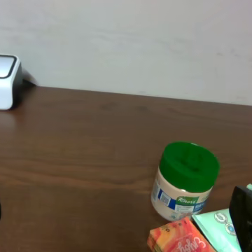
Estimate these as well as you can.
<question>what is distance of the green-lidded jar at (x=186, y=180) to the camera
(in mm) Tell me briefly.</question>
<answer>In this image, the depth of the green-lidded jar at (x=186, y=180) is roughly 250 millimeters.</answer>
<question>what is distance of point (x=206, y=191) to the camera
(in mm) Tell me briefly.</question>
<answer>In this image, the depth of point (x=206, y=191) is roughly 259 millimeters.</answer>
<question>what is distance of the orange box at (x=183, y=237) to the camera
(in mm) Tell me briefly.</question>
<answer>In this image, the depth of the orange box at (x=183, y=237) is roughly 240 millimeters.</answer>
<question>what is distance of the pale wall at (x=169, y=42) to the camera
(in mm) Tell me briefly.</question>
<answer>In this image, the depth of the pale wall at (x=169, y=42) is roughly 566 millimeters.</answer>
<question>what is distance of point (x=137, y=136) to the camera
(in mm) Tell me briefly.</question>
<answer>In this image, the depth of point (x=137, y=136) is roughly 455 millimeters.</answer>
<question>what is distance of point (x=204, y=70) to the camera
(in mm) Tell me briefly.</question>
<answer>In this image, the depth of point (x=204, y=70) is roughly 610 millimeters.</answer>
